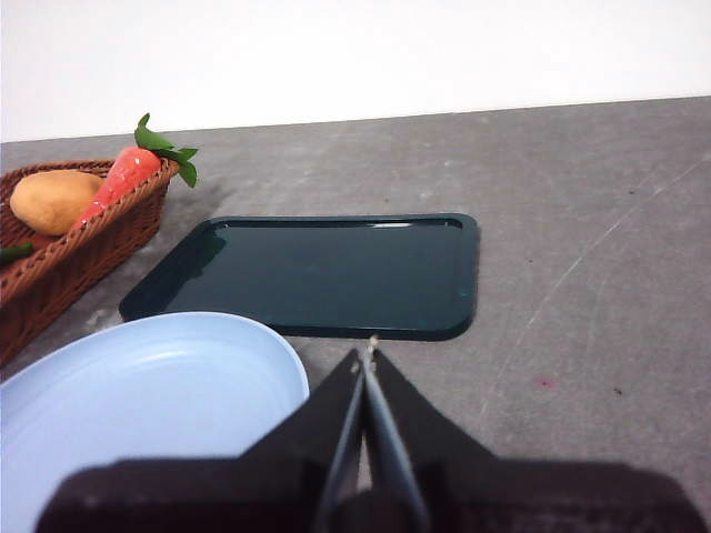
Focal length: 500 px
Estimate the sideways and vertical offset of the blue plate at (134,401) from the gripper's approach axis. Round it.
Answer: In the tool frame, pointing the fingers straight at the blue plate at (134,401) calls for a shift of 14 centimetres to the left and 12 centimetres down.
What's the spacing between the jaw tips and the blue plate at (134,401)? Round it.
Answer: From the fingertips, the distance to the blue plate at (134,401) comes to 24 centimetres.
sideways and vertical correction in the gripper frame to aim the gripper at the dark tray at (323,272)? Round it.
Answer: In the gripper's own frame, pointing the fingers straight at the dark tray at (323,272) calls for a shift of 3 centimetres to the left and 8 centimetres down.
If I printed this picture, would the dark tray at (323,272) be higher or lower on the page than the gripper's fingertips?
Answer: In the picture, the dark tray at (323,272) appears higher than the gripper's fingertips.
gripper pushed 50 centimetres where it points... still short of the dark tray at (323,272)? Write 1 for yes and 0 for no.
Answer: 0
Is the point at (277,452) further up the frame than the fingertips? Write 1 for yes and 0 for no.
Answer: 0.
